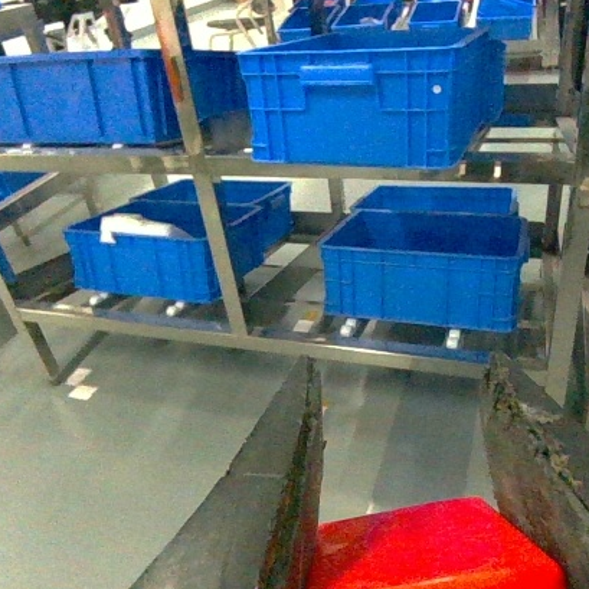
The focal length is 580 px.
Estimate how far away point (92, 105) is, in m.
1.15
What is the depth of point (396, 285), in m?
1.23
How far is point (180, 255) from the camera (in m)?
1.37
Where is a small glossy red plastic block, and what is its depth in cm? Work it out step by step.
Pixel: (448, 560)
Endpoints: (314, 560), (550, 560)
Apparent size = 550 − 314 = 236 px
Real size ≈ 3.0 cm
Distance from the camera = focal length × real size ÷ apparent size = 580 × 3.0 ÷ 236 = 7.4 cm
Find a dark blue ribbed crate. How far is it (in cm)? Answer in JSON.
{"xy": [375, 97], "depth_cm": 81.2}
